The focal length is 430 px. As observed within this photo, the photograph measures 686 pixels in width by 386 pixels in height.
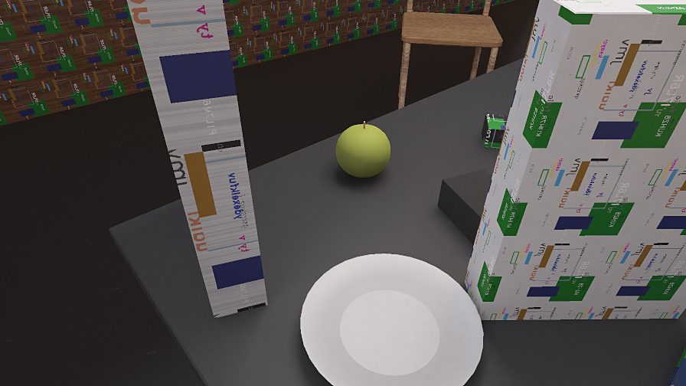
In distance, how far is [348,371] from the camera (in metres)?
0.36

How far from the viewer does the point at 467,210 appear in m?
0.50

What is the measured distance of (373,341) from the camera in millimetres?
396

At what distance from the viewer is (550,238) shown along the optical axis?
354 millimetres

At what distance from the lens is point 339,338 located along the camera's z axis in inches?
15.61

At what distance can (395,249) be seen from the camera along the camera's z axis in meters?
0.50

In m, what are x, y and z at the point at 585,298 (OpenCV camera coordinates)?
(0.226, 0.098, 0.402)

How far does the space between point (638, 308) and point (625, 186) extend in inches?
6.40

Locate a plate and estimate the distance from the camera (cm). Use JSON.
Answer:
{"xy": [390, 325], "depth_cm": 41.0}

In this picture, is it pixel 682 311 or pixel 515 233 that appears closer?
pixel 515 233

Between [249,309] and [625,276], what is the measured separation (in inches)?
13.79

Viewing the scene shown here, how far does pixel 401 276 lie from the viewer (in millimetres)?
449

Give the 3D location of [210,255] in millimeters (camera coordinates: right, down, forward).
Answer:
(-113, 54, 370)

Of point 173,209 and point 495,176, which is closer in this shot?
point 495,176

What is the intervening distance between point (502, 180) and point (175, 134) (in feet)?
0.84

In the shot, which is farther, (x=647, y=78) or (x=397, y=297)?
(x=397, y=297)

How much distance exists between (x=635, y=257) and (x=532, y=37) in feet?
0.70

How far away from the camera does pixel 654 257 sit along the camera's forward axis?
0.37m
